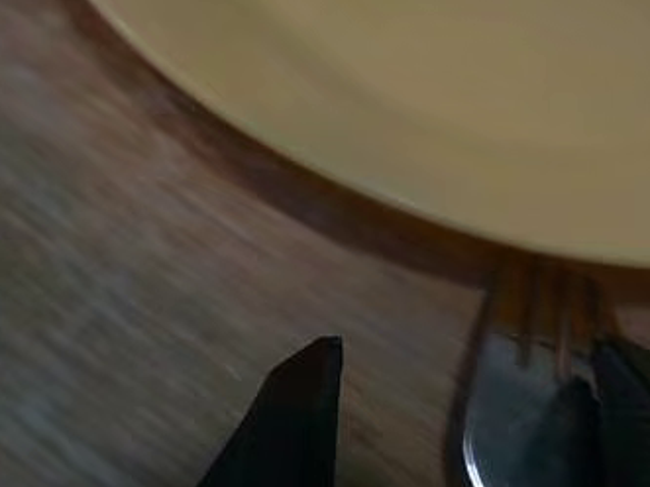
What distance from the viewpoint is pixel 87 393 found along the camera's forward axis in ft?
0.37

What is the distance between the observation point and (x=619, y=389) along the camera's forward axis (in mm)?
94

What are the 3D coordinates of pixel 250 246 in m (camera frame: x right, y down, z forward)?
(-0.012, 0.001, 0.133)

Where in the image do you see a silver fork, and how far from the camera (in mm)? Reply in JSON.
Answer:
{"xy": [525, 468], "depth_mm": 109}

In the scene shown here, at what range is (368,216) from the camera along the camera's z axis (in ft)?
0.47

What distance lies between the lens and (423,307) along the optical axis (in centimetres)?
13.2

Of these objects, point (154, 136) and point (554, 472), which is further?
point (154, 136)

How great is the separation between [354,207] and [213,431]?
0.162ft

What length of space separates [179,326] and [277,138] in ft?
0.11

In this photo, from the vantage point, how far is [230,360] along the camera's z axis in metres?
0.12

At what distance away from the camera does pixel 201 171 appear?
0.463 ft

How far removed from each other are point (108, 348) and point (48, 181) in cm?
3.2

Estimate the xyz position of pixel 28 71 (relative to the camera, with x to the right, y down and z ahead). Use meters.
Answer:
(-0.052, -0.030, 0.146)

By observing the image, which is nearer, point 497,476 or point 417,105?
point 497,476

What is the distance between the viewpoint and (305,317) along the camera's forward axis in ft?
0.42

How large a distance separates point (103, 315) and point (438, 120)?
0.239 ft

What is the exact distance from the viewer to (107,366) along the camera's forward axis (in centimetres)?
11.6
